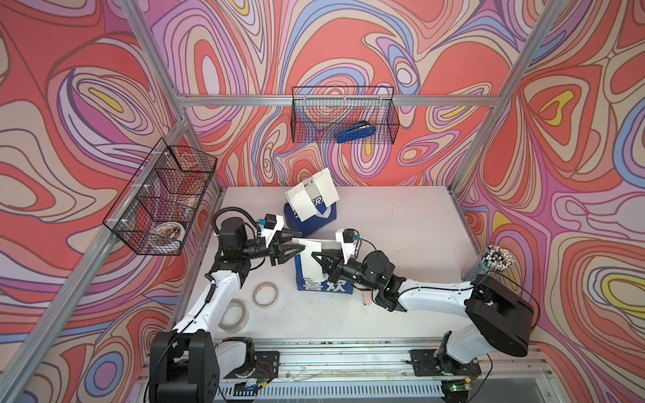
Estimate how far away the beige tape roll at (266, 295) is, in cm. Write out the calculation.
Edges: (252, 295), (280, 295)
Real size: about 10.2 cm
Apparent size = 280 - 252 = 28 px
Focal length: about 250 px
Depth = focal length * real size / apparent size = 250 * 10.2 / 28 = 91.1 cm
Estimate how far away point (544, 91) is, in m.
0.74
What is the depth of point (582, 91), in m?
0.64
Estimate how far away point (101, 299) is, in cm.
62.1
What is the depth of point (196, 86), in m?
0.88
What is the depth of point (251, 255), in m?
0.67
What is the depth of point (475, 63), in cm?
83.6
